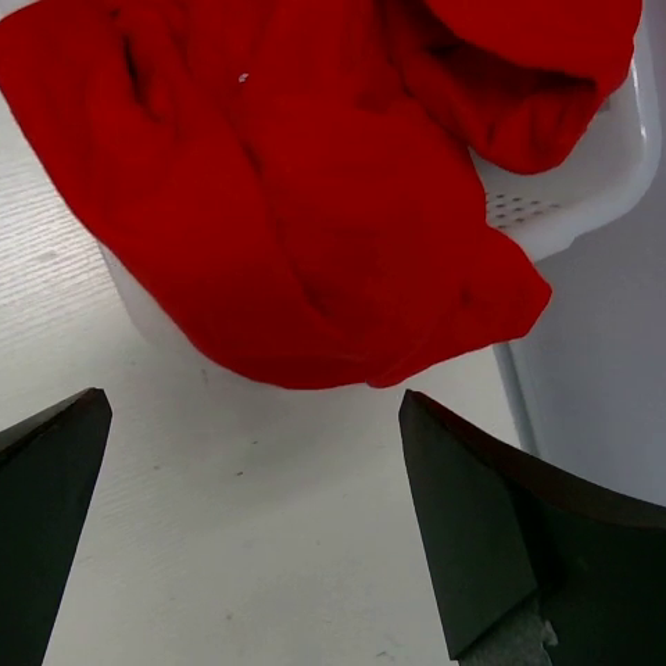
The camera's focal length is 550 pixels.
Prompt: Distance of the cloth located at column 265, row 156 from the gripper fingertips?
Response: 9.7 centimetres

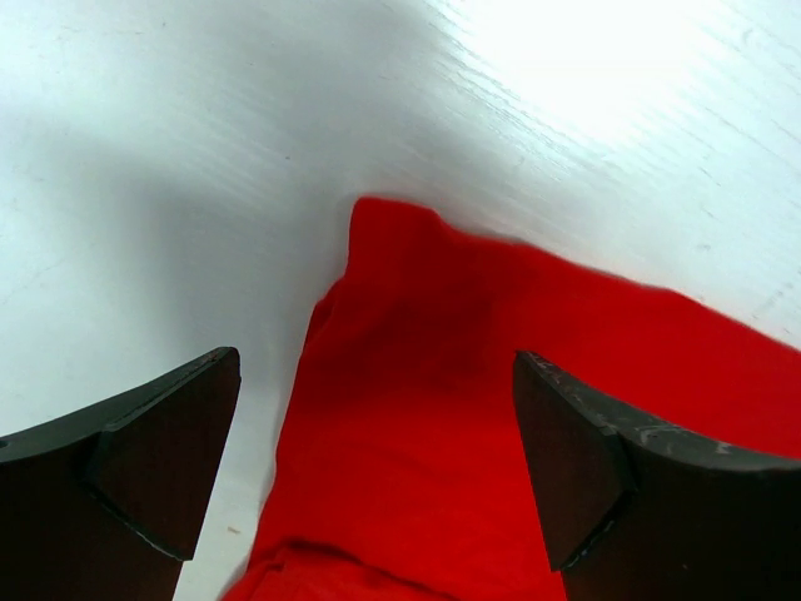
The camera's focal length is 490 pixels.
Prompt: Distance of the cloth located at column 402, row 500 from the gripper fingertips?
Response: 10.4 centimetres

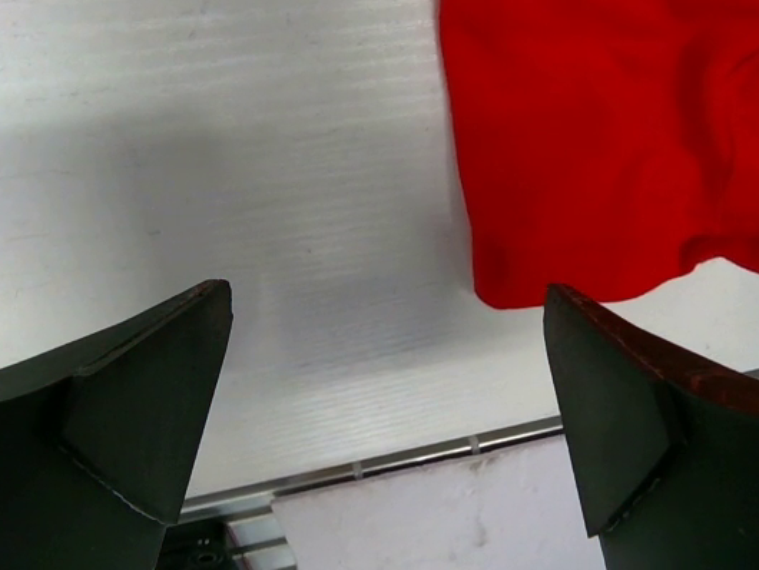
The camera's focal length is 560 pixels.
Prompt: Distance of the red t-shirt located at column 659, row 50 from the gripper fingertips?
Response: 10.4 centimetres

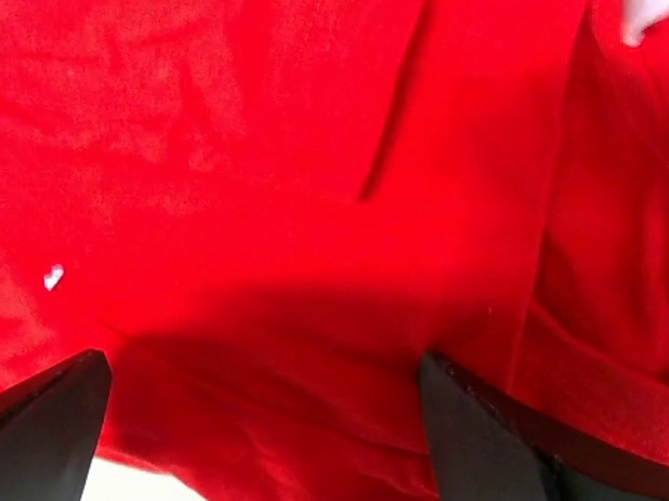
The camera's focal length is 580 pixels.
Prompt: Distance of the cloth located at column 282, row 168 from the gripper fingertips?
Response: 5.0 centimetres

